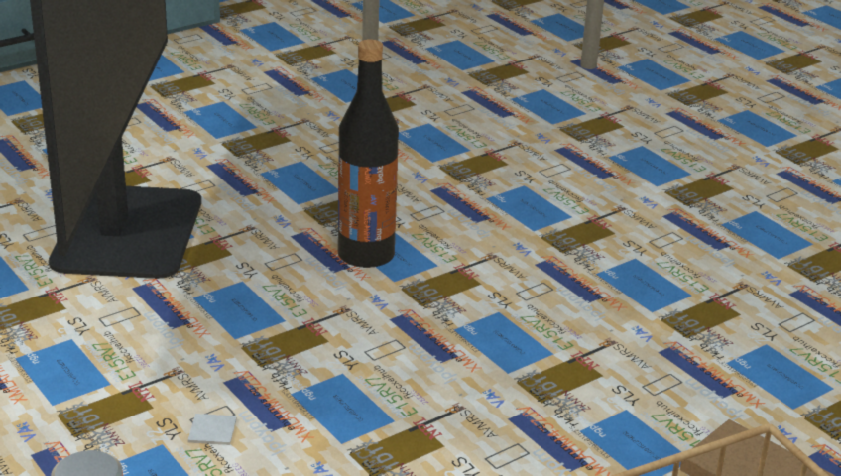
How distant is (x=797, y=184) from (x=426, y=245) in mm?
585

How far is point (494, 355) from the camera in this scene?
1725 mm

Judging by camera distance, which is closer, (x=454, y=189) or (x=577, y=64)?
(x=454, y=189)

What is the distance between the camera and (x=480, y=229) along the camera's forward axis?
1.98 meters

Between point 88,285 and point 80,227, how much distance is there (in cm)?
12.8

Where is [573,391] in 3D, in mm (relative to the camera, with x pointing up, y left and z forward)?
(-179, -179, 1671)

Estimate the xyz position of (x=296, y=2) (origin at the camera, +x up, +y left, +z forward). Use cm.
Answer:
(43.4, 22.9, 264.3)

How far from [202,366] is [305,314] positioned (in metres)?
0.16

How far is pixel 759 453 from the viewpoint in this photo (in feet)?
5.10

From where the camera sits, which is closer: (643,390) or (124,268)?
(643,390)

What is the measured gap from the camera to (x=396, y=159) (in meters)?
1.83

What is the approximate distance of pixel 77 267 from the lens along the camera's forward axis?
1.84 meters

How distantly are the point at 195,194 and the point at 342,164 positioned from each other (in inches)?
11.32

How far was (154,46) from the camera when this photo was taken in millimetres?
2014

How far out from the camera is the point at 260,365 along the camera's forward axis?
1.69 meters

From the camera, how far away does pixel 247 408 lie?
162.2 centimetres

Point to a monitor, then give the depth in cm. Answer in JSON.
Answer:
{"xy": [85, 139], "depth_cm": 166.3}

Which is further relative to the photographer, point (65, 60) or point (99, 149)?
point (99, 149)
